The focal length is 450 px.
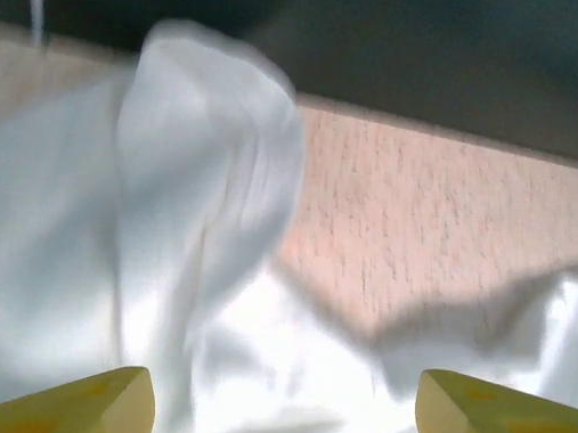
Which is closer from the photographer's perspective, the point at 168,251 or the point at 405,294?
the point at 168,251

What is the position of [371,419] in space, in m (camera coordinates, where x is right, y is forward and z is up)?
(0.037, 0.197, -0.091)

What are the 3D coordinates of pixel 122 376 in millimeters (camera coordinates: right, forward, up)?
(-31, 82, -30)

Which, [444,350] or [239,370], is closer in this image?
[239,370]

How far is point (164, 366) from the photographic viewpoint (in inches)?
6.47

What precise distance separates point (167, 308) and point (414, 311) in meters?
0.125

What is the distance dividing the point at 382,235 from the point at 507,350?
100 mm

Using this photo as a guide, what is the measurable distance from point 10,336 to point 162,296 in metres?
0.053

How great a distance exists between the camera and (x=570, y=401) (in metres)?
0.259

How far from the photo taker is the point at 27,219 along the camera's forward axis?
15.9 cm

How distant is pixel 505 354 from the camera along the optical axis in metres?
0.247

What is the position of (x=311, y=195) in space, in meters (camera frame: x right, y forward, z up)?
(0.011, 0.220, 0.010)

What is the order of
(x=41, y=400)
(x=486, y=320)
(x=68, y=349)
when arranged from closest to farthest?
(x=41, y=400) < (x=68, y=349) < (x=486, y=320)

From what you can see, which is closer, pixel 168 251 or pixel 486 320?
pixel 168 251

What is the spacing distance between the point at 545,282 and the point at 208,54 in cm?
24.4

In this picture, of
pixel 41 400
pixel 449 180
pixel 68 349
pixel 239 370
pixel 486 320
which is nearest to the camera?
pixel 41 400

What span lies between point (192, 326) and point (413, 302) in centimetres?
11.6

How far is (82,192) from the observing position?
17.0cm

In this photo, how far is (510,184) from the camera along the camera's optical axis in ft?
0.972

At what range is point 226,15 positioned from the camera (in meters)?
0.175

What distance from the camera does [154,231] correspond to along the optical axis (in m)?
0.179

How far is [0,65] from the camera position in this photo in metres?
0.171

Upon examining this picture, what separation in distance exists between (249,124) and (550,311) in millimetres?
217
